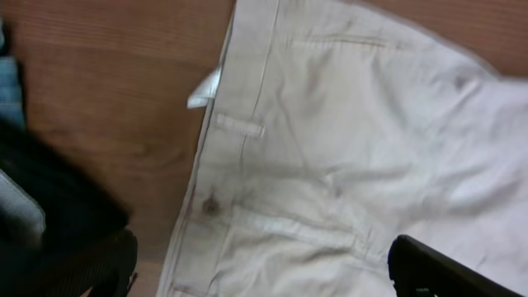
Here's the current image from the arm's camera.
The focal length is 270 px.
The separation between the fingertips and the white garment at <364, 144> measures 0.231 metres.
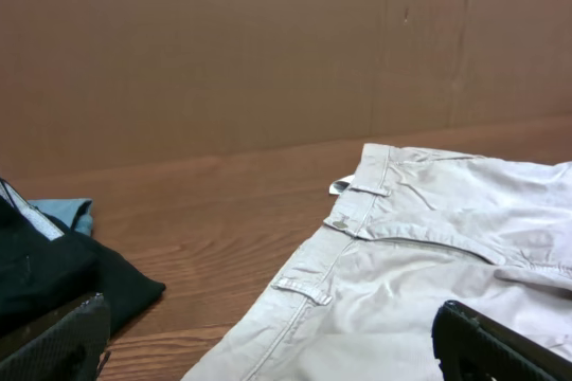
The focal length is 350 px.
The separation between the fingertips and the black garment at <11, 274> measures 0.272 metres.
